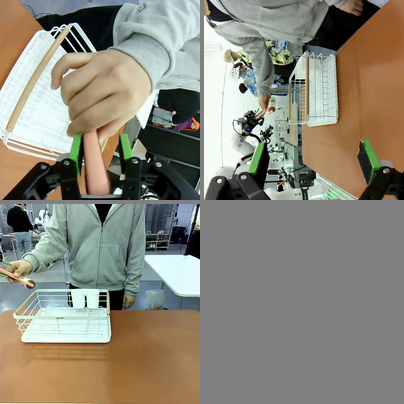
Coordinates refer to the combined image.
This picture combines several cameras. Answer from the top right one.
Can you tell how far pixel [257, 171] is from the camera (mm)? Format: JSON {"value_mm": 113}
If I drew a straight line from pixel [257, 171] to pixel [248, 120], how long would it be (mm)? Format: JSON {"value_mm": 984}
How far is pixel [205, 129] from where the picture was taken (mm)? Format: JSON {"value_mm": 3970}
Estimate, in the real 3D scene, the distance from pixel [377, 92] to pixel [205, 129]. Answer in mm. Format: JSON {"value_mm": 4684}
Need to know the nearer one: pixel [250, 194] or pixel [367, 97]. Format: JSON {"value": "pixel [250, 194]"}
